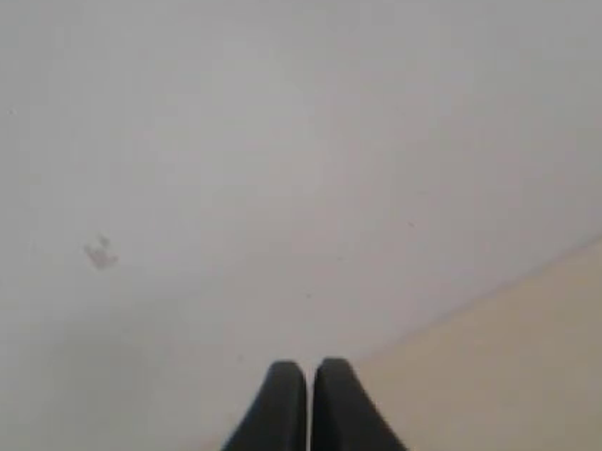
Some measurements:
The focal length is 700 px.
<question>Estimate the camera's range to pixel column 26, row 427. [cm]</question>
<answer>70.5 centimeters.</answer>
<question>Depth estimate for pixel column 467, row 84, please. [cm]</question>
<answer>59.0 centimeters.</answer>
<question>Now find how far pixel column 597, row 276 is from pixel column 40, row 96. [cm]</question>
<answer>49.5 centimeters.</answer>
